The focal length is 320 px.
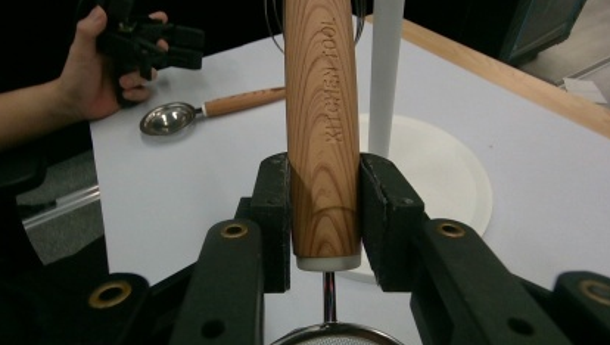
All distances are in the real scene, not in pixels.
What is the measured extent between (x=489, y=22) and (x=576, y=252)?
4.598 feet

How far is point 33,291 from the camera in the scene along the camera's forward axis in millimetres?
340

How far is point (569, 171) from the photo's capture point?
1.018ft

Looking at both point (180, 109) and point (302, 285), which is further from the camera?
point (180, 109)

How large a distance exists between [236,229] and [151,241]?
0.270 meters

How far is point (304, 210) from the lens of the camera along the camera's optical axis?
0.315 feet

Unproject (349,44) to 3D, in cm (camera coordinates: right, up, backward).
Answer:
(1.5, 4.4, -10.9)

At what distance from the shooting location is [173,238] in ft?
0.997

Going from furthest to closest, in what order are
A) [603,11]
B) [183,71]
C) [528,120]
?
[603,11] → [183,71] → [528,120]

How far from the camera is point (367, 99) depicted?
0.425 m

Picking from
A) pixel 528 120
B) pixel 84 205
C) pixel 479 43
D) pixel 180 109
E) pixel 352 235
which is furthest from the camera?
pixel 479 43

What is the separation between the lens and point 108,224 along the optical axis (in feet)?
1.053

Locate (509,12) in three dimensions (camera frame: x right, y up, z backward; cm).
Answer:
(84.8, 66.5, -131.3)

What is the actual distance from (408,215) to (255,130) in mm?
344

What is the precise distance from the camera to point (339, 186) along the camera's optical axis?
96 mm

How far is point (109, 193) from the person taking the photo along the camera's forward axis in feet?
1.150

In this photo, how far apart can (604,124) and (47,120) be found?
27.46 inches

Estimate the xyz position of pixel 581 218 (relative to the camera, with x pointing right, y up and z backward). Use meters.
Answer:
(0.239, -0.040, -0.275)

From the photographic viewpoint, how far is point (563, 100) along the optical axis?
16.08 inches

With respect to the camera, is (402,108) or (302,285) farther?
(402,108)

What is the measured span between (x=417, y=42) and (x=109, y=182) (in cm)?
52.1

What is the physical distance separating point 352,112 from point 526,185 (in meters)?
0.283

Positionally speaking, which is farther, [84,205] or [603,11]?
[603,11]
